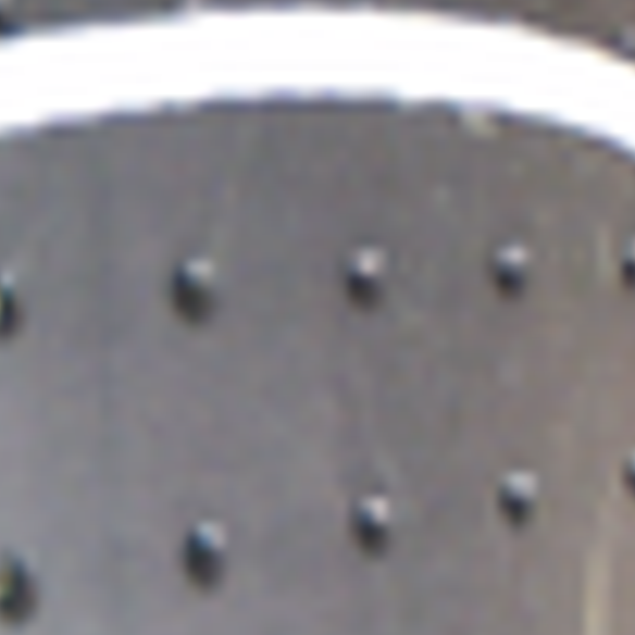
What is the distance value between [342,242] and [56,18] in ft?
0.145

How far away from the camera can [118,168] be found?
0.158 metres

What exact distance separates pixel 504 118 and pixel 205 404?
0.183 feet

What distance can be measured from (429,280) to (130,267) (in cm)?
4.4

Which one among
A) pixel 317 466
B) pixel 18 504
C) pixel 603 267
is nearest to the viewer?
pixel 18 504

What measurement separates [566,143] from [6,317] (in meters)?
0.086

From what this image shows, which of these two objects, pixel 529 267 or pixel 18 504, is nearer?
pixel 18 504

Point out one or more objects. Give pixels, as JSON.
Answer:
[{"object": "cable", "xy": [242, 80]}]

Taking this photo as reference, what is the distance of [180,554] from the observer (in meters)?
0.168

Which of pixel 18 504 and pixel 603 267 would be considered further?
pixel 603 267

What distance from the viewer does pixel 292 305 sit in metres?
0.170

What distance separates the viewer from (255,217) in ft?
0.549

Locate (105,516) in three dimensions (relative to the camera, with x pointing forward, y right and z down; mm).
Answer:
(157, -25, 18)

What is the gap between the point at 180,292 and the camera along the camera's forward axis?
169 millimetres

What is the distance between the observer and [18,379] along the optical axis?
0.497 feet

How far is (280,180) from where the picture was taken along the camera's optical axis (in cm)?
16.9

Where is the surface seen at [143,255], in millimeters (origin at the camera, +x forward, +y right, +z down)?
(160, -21, -6)

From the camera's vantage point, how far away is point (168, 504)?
16.1 centimetres
